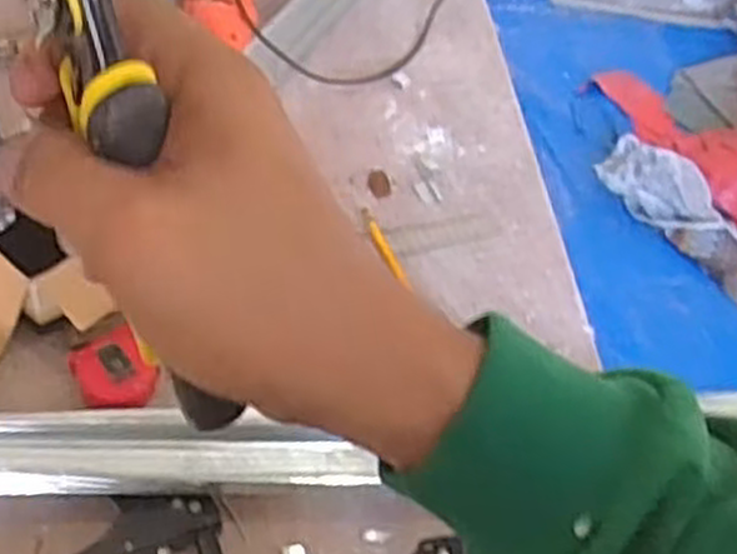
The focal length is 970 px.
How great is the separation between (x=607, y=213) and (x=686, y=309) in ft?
0.758

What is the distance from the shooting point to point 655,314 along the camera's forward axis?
5.874 feet

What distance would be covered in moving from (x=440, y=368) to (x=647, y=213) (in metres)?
1.680

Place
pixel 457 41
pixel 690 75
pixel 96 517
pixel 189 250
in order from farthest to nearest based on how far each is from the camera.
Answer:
pixel 690 75 > pixel 457 41 > pixel 96 517 > pixel 189 250

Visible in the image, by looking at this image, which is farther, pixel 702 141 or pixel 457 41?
pixel 702 141

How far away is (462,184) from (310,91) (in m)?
0.191

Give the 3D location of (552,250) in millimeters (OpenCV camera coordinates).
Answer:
(172, -25, 940)

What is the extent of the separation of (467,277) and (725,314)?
1.042m

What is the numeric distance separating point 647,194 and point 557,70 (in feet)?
1.309

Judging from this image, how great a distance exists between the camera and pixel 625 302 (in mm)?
1807

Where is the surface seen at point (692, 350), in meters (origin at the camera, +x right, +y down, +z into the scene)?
(0.555, 0.126, 1.757)

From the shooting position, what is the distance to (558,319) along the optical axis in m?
0.897

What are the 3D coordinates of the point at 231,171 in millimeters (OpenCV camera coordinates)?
(-36, -27, 249)

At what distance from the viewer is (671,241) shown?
6.093ft

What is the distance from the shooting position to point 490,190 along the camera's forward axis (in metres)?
0.969

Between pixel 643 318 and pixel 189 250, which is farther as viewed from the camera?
pixel 643 318

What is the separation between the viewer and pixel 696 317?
178.7cm

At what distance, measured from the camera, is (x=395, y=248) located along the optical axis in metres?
0.908

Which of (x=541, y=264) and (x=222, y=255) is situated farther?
(x=541, y=264)

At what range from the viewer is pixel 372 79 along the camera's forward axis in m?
1.036

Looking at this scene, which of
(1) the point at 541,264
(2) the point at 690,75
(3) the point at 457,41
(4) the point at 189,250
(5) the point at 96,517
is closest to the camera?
(4) the point at 189,250

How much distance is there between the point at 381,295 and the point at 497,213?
0.705 meters

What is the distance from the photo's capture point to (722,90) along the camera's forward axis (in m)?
2.061
